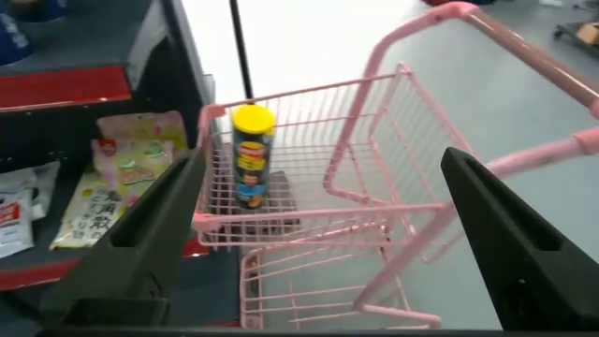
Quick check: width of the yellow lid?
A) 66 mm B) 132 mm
A)

